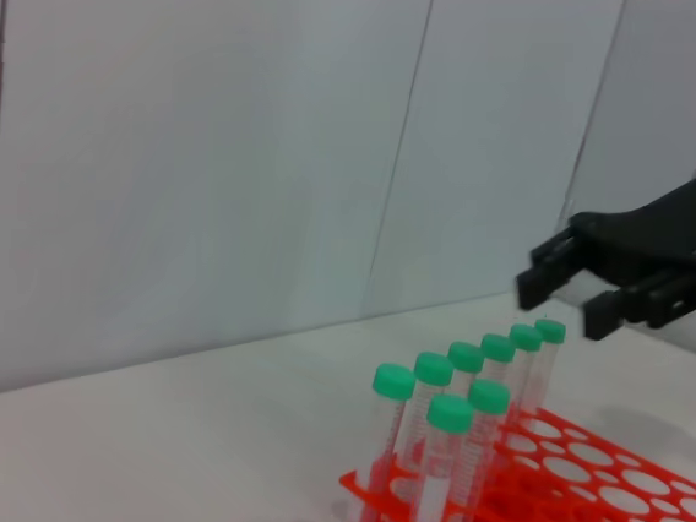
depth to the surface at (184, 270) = 60.8 centimetres.
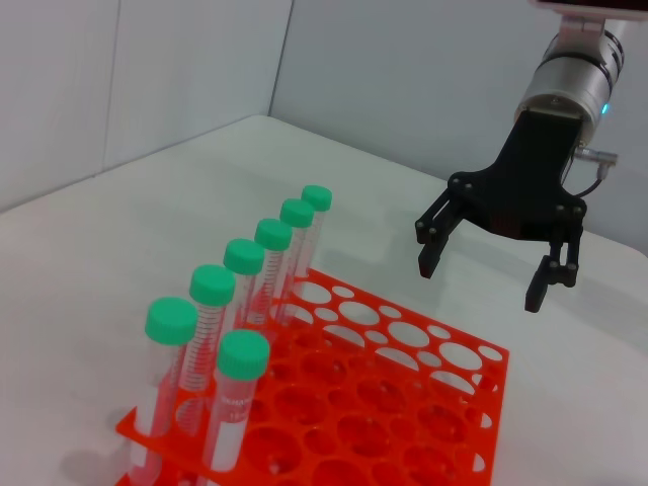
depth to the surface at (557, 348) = 55.9 centimetres.
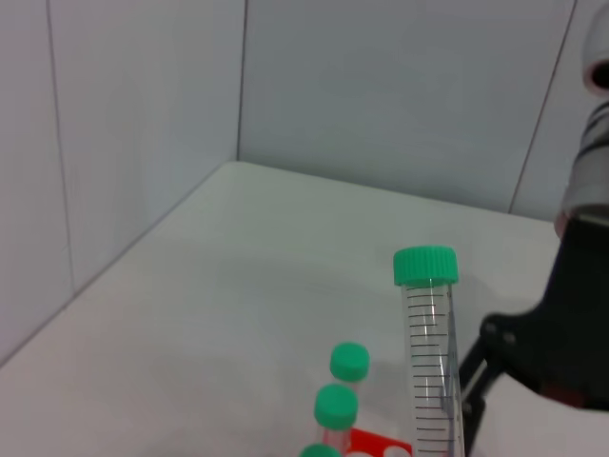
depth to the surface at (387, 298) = 57.4 centimetres.
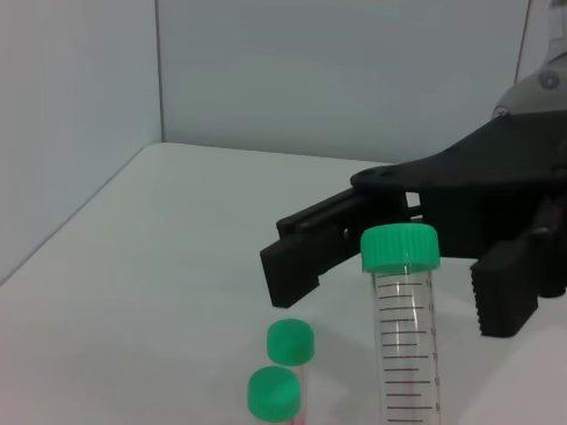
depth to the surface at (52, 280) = 55.2 centimetres.
